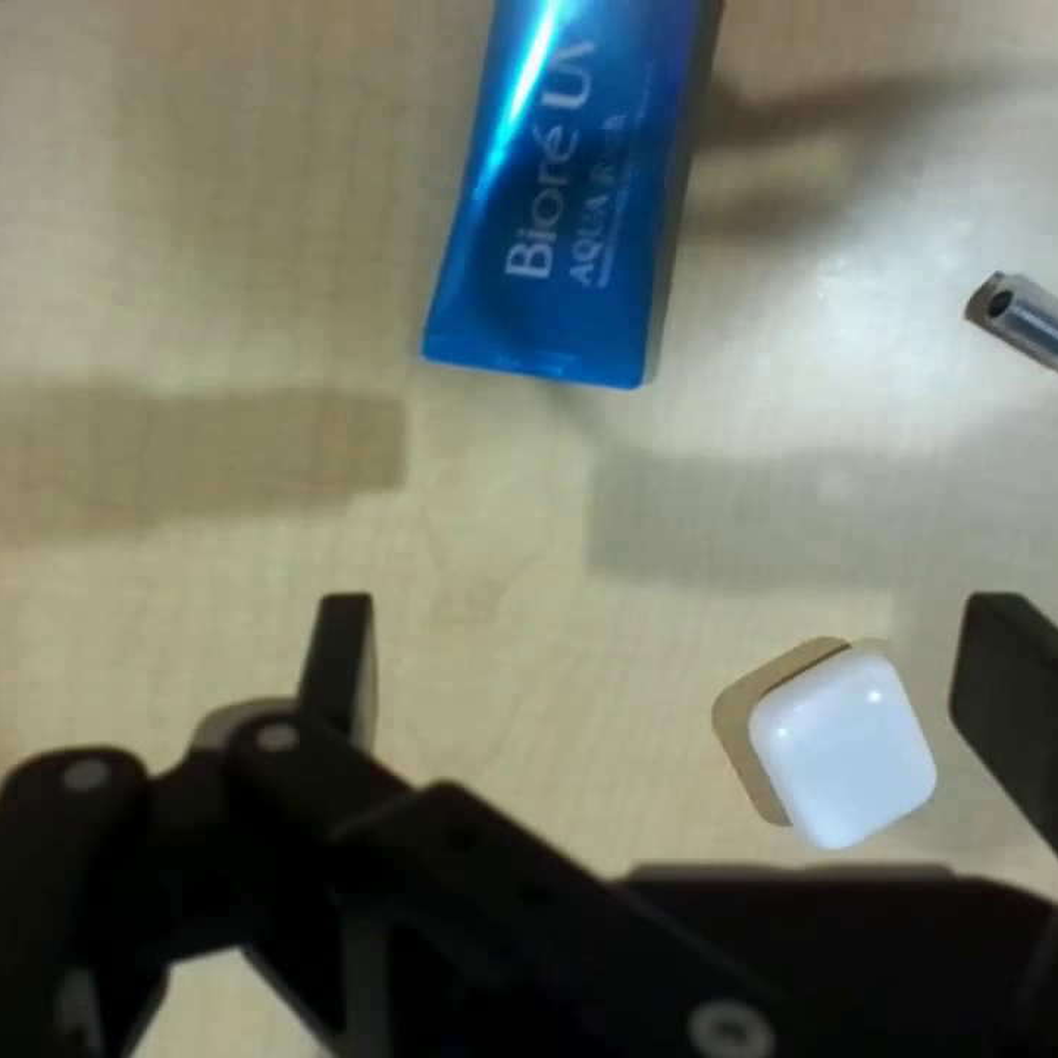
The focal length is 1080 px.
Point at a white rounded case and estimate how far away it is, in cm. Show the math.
Position in the image: (841, 748)
Endpoints: (802, 670), (885, 826)
Size in pixels = √((885 − 802)² + (826 − 670)²) = 177 px
Physical size ≈ 5.2 cm
Depth = focal length × physical size ÷ size in pixels = 1080 × 5.2 ÷ 177 = 31.7 cm
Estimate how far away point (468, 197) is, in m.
0.24
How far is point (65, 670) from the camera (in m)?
0.27
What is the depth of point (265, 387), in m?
0.26
